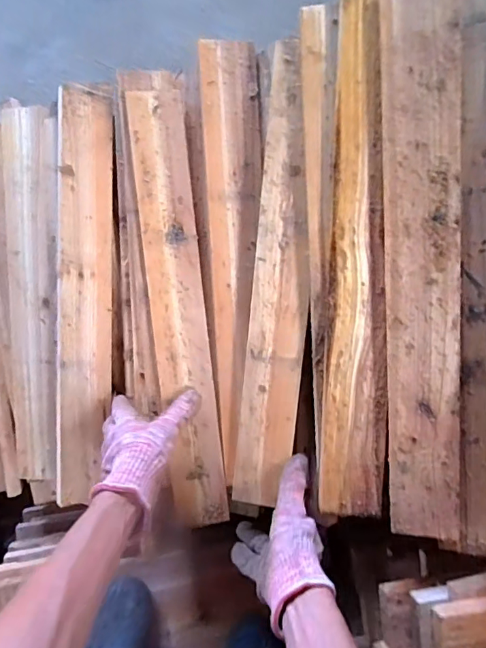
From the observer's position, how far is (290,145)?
0.47 meters

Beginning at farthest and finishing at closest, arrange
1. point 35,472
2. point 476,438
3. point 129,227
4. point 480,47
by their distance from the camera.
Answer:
point 35,472, point 129,227, point 476,438, point 480,47

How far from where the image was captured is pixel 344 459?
460 mm

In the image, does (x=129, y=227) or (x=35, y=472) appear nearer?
(x=129, y=227)

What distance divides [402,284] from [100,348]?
36.4 cm

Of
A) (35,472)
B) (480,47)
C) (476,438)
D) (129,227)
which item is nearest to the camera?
(480,47)

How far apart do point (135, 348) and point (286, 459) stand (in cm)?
22.1

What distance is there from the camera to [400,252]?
0.41 meters

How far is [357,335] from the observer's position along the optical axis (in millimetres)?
442

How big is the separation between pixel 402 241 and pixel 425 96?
12.0cm

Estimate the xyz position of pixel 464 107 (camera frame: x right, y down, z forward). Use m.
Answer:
(0.192, -0.188, 0.398)

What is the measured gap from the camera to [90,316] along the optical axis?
56.5 cm

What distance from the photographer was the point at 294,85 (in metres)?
0.46

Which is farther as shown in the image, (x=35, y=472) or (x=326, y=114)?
(x=35, y=472)

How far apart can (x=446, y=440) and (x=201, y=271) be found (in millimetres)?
313

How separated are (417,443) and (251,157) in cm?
34.8

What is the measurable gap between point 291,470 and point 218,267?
236 millimetres

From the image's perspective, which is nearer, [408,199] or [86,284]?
[408,199]

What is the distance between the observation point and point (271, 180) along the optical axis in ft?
1.55

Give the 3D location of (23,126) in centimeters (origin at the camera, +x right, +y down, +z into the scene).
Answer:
(-28.9, -26.0, 60.4)

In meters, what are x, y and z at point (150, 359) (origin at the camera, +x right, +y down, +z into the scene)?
(-0.108, 0.042, 0.535)

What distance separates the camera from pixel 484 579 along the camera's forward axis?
44.8 cm

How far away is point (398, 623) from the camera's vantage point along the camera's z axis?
48.0 centimetres
